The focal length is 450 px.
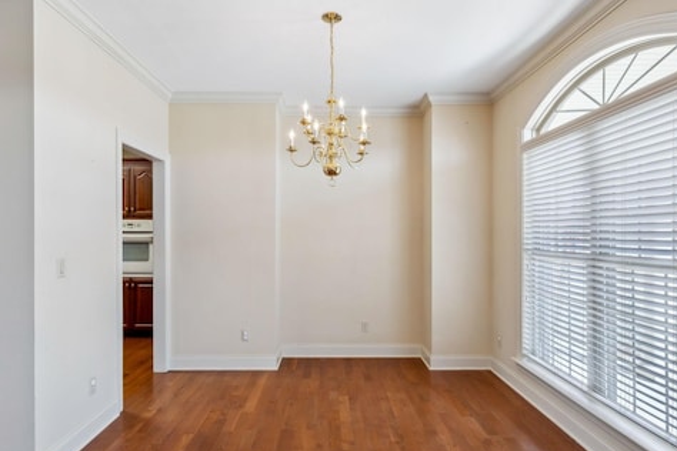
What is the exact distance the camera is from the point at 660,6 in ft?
8.02

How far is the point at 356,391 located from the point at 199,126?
3195mm

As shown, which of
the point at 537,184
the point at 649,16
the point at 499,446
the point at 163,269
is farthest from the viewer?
the point at 163,269

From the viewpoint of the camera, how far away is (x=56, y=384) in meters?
2.70

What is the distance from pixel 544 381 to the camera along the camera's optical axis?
11.6 ft

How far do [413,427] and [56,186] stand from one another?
2961 millimetres

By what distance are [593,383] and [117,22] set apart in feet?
13.7

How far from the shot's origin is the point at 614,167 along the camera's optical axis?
287cm

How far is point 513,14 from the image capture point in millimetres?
3154

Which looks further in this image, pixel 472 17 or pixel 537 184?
pixel 537 184

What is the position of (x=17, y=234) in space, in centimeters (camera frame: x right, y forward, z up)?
(-184, 253, -6)

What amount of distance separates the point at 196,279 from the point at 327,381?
1771mm

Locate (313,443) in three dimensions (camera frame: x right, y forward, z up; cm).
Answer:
(-18, 303, -152)

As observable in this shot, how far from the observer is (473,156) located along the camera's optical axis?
4913 millimetres

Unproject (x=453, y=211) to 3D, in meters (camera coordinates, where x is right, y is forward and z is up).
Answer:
(1.24, 4.87, 0.14)

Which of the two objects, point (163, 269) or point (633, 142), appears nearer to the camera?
point (633, 142)

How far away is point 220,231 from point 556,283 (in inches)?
129

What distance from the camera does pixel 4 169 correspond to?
8.36 feet

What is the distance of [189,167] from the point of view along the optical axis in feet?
15.9

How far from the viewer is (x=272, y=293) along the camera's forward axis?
4.79m

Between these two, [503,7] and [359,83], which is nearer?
[503,7]

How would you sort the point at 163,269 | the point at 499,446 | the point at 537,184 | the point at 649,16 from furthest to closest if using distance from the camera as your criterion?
the point at 163,269 > the point at 537,184 > the point at 499,446 > the point at 649,16

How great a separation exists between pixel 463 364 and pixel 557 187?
2.21 m
